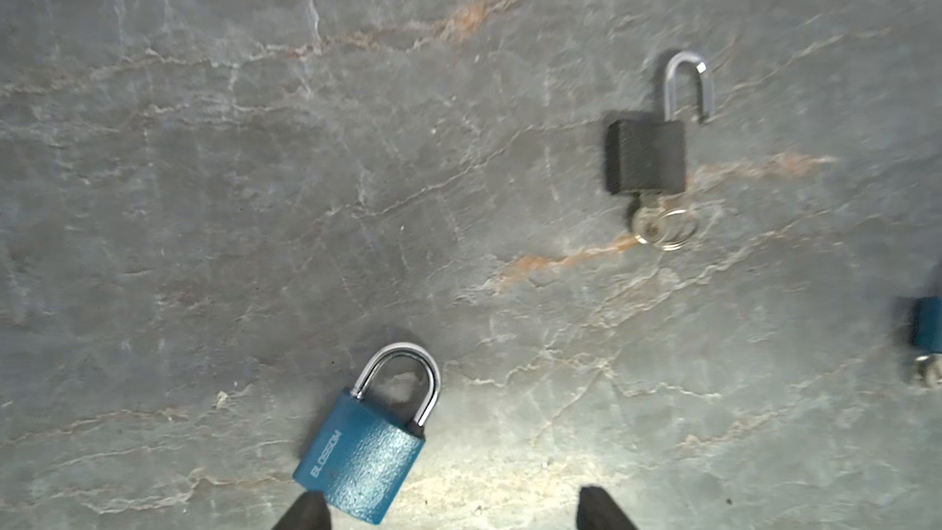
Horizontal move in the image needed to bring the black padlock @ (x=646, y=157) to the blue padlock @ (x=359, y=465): left.
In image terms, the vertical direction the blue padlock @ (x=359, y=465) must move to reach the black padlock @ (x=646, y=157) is up.
